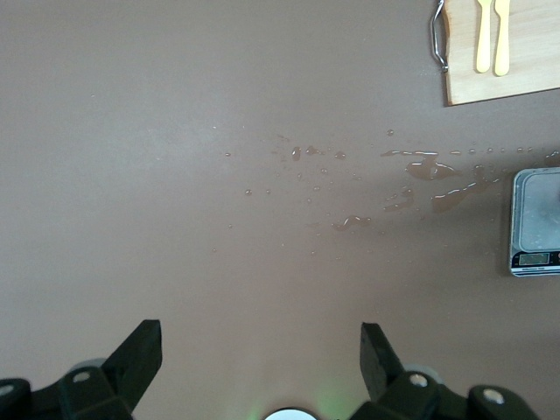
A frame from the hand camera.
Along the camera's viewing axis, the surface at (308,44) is 59.2 cm out.
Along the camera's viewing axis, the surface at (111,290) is 68.4 cm out.
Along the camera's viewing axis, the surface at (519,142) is 61.4 cm out.
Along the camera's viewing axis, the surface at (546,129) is 60.9 cm out.
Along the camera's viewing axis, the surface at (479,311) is 67.6 cm out.
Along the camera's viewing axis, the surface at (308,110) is 61.3 cm out.
